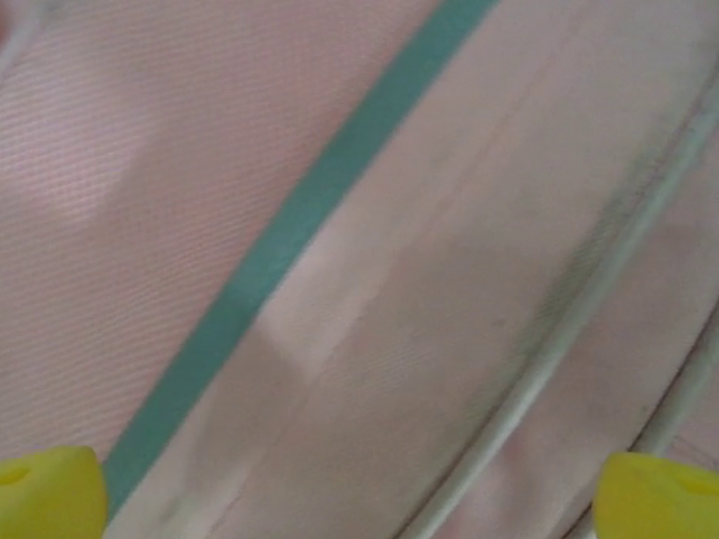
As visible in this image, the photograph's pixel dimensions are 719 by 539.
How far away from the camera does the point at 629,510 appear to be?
0.084m

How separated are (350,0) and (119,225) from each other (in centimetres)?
8.0

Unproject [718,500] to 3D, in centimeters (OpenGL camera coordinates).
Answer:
(4.4, -2.8, -7.4)

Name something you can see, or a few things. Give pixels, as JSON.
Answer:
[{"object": "pink pocket panel", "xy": [363, 327]}]

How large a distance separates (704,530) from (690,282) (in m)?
0.082

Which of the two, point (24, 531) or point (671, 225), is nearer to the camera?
point (24, 531)

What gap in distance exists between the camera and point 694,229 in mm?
139

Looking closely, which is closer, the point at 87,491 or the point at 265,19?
the point at 87,491

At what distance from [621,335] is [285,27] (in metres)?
0.109

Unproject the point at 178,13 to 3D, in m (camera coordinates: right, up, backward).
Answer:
(-0.045, 0.064, -0.152)

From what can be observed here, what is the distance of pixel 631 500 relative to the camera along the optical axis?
8.4 centimetres

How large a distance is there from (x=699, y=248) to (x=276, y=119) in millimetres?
102

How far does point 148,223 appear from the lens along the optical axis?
14.4cm

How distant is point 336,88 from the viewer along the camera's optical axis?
15.1 cm

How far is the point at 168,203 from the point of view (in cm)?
14.5

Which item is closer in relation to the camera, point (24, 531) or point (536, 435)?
point (24, 531)

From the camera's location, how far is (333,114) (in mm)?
150

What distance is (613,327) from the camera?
13.6cm
